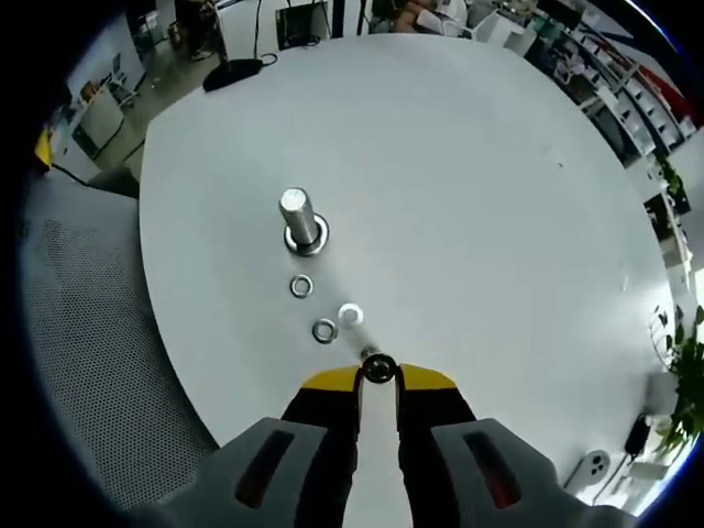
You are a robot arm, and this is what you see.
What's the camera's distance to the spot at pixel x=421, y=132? 24.3 cm
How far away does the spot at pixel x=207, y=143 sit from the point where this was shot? 21.2 cm
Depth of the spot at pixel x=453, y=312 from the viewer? 18.7 cm
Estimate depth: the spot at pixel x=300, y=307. 17.6 cm
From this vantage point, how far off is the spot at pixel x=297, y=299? 17.7 cm
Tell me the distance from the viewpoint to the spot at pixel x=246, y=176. 20.3 cm
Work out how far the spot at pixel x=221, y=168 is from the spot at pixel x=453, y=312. 27.8 cm
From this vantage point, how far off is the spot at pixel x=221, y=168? 20.3 cm
